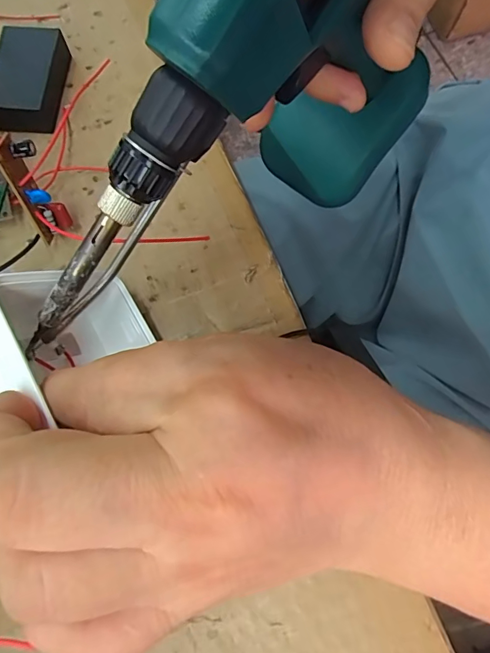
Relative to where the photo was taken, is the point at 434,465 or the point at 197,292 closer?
the point at 434,465

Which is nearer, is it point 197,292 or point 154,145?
point 154,145

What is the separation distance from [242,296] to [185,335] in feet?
0.094

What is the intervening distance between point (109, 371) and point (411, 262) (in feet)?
0.989

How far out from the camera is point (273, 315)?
187 millimetres

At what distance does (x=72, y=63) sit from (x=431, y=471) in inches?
9.41

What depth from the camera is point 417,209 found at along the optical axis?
0.353 m

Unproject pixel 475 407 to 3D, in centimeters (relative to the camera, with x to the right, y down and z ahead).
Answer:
(16.5, 5.7, 34.0)

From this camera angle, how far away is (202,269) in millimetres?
192

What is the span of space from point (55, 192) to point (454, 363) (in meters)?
0.294

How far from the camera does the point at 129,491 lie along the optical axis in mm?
91

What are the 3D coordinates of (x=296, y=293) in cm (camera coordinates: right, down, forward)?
(4.8, -3.1, 43.1)

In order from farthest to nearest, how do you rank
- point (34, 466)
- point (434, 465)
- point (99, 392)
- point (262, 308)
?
point (262, 308) > point (434, 465) > point (99, 392) > point (34, 466)

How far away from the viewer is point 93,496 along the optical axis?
0.289 ft

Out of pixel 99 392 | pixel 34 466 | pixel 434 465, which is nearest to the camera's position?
pixel 34 466

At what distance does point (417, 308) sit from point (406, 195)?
0.328 feet

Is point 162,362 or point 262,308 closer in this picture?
point 162,362

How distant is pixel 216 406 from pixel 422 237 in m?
0.298

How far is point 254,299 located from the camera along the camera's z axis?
18.9 centimetres

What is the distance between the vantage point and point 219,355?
10.5cm

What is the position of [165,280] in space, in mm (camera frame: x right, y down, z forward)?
(-34, -20, 191)

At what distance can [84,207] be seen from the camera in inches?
7.83

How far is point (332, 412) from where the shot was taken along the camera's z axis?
0.114 metres
